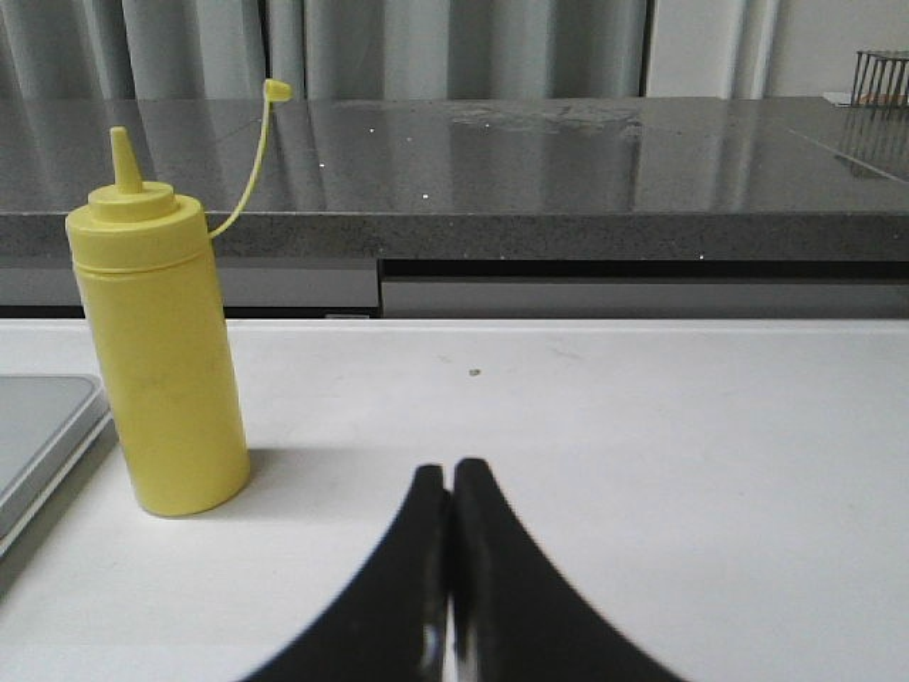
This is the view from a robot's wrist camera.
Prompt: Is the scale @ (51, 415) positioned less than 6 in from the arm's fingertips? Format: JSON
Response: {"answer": false}

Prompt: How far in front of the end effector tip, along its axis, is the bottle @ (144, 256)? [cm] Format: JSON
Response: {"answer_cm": 20.7}

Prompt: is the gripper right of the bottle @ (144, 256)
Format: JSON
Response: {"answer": true}

